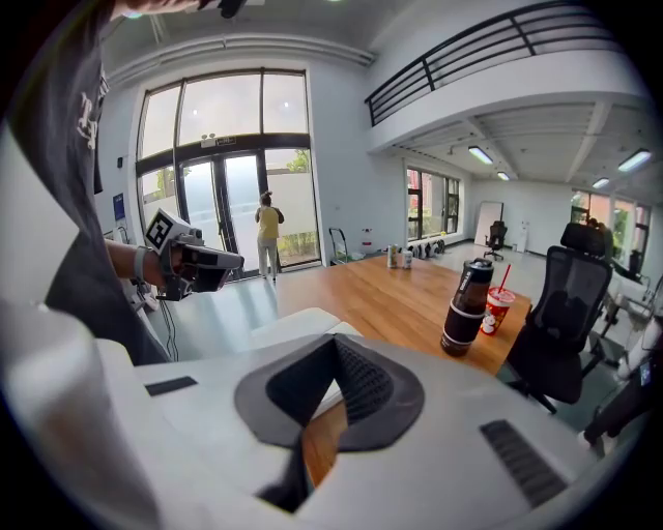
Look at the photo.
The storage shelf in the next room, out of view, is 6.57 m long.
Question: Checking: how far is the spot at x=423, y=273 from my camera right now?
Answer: 0.83 metres

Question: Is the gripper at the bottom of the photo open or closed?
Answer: It looks open.

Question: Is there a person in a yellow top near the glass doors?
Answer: Yes, there is.

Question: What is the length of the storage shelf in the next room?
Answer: 6.57 m

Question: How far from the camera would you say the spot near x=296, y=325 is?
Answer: 0.48 metres

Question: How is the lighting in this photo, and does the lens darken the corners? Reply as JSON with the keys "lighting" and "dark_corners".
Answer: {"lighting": "bright", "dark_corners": true}

